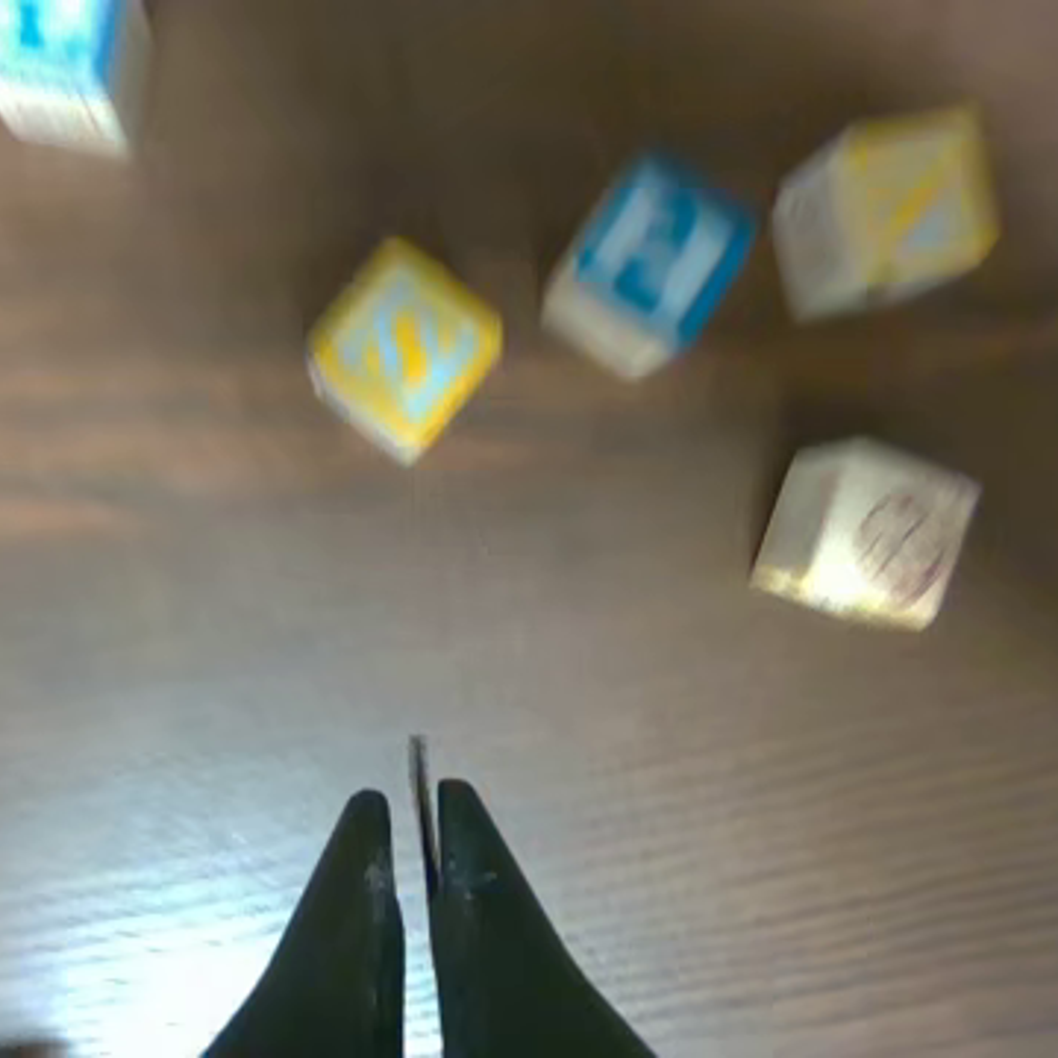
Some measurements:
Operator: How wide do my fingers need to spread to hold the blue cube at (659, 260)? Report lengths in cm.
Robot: 3.3
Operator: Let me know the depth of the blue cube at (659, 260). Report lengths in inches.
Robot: 7.9
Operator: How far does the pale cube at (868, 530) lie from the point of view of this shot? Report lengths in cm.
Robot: 20.1
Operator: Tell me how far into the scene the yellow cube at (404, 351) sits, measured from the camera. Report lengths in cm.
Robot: 19.5
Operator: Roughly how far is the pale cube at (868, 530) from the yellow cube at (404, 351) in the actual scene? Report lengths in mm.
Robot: 105
